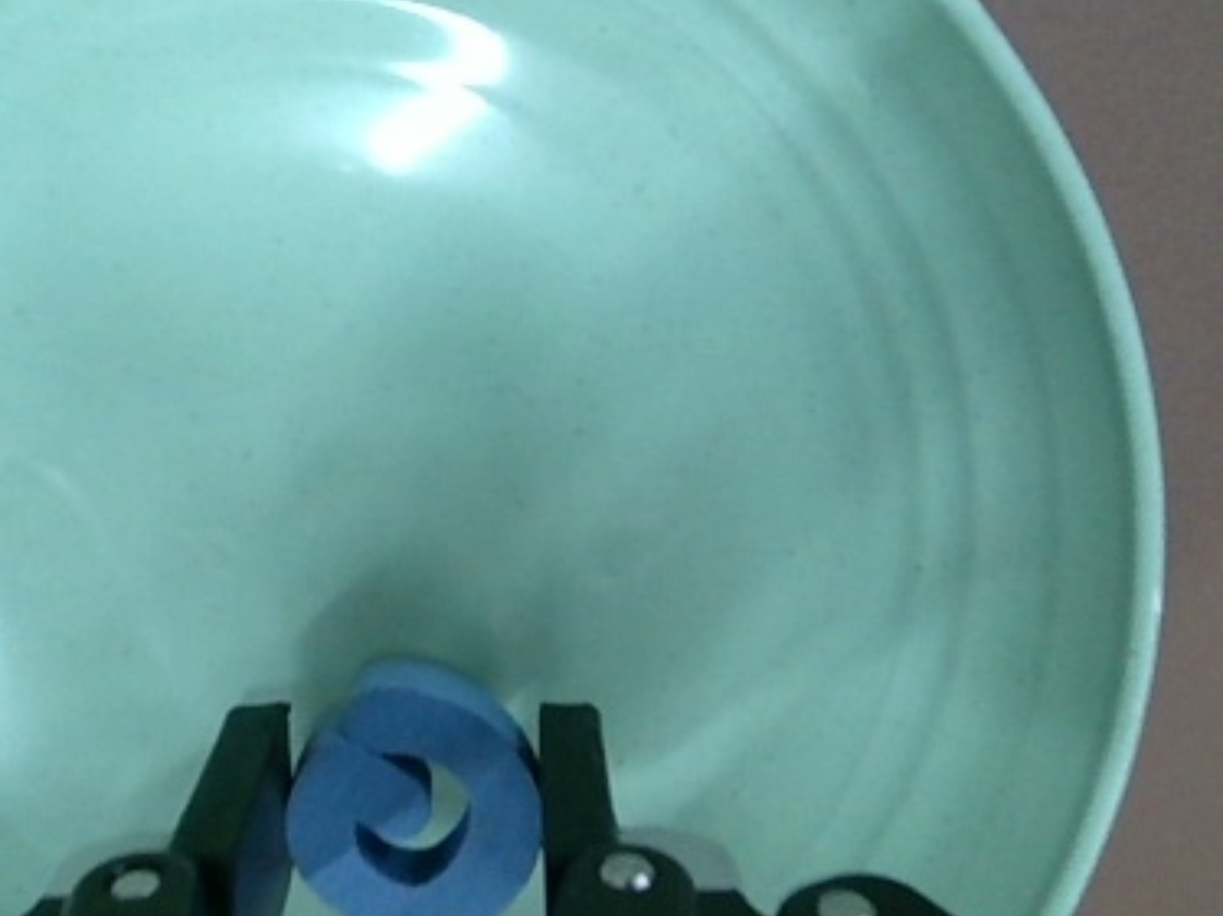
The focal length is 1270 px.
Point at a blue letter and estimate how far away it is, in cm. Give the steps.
Position in the image: (403, 809)
Edges: (336, 911), (502, 709)
Span in pixels = sqrt((502 - 336)^2 + (911 - 709)^2) = 261 px
Real span: about 3.0 cm
Distance from the camera = focal length * real span / span in pixels = 1270 * 3.0 / 261 = 14.6 cm
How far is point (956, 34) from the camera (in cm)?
13.9
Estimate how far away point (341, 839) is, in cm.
14.4
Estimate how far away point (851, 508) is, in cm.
16.0
